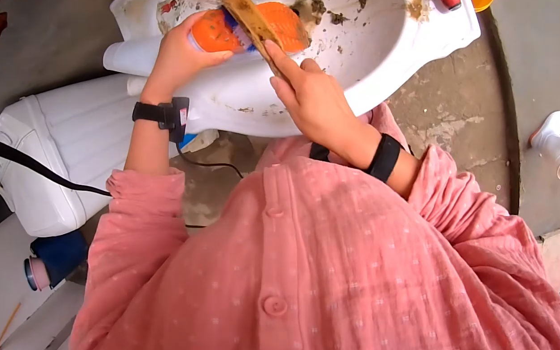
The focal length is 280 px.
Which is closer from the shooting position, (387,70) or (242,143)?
(387,70)

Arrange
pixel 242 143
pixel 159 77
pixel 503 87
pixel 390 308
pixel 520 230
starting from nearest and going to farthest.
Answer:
pixel 390 308 → pixel 520 230 → pixel 159 77 → pixel 503 87 → pixel 242 143

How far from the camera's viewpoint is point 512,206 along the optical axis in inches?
41.13

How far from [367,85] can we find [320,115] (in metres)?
0.161

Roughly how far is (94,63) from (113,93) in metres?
0.154

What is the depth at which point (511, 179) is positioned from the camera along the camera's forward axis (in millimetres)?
1019

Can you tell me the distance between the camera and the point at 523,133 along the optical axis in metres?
0.850

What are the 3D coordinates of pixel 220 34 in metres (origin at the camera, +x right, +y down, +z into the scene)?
(-0.077, -0.184, 0.321)

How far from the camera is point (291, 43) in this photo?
1.397 feet

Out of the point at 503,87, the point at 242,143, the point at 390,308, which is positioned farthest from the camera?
the point at 242,143

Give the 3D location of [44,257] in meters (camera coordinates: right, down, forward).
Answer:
(-2.094, 0.743, 1.707)

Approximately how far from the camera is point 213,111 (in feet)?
1.614

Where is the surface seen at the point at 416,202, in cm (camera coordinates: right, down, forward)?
(14.3, 2.9, 26.3)

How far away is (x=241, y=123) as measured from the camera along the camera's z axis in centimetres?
48.0

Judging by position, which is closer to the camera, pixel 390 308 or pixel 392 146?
pixel 390 308

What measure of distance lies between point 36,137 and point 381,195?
0.841 metres

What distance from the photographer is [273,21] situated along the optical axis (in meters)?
0.399

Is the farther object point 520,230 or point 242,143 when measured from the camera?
point 242,143

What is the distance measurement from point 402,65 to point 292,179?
265 millimetres

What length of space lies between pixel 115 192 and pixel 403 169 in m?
0.340

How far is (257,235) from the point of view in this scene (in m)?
0.219

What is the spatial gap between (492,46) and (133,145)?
4.220 feet

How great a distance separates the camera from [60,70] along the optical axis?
20.85 inches
